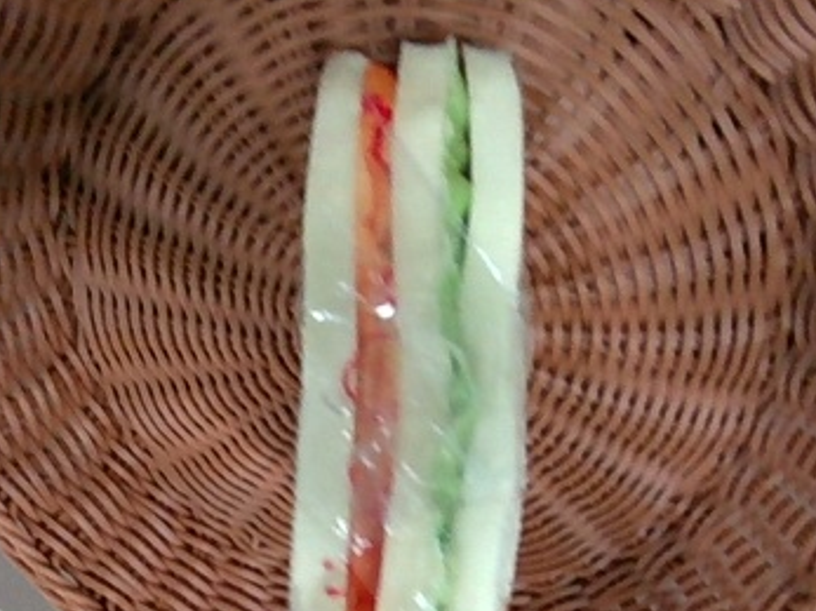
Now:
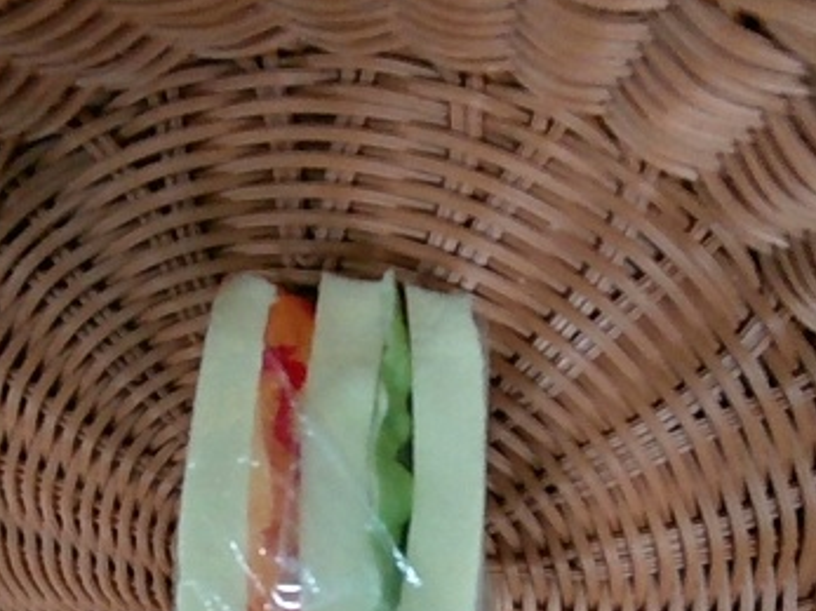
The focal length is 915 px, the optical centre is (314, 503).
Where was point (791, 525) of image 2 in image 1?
[756, 247]
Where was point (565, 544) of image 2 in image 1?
[584, 268]
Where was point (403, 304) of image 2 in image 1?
[462, 60]
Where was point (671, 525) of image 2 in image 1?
[665, 249]
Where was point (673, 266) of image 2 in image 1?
[661, 35]
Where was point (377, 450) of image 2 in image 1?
[445, 162]
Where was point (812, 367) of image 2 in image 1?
[766, 111]
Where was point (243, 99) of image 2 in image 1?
out of view
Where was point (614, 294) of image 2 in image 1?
[617, 59]
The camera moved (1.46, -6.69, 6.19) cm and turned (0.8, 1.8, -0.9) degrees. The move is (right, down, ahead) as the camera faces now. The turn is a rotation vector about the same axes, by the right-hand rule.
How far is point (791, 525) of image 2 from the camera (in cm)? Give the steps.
Match in image 1: (756, 247)
Lens distortion: small
Corrected for the turn = (756, 247) rotated by (-0.8, -1.8, 0.9) degrees = (723, 271)
Disparity in y = 271 − 525 = -254 px
Pixels from centre = 271 − 503 = -232 px
Depth = (focal length × move down − pixels from centre × move ahead) / disparity = (915 × (-6.69) − (-232) × 6.19) / (-254) = (-6121.35 − (-1436.08)) / (-254) = -4685.27 / (-254) = 18.4 cm
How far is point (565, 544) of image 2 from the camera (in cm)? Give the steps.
Match in image 1: (584, 268)
Lens distortion: small
Corrected for the turn = (584, 268) rotated by (-0.8, -1.8, 0.9) degrees = (556, 288)
Disparity in y = 288 − 544 = -256 px
Pixels from centre = 288 − 503 = -215 px
Depth = (focal length × move down − pixels from centre × move ahead) / disparity = (915 × (-6.69) − (-215) × 6.19) / (-256) = (-6121.35 − (-1330.85)) / (-256) = -4790.5 / (-256) = 18.7 cm
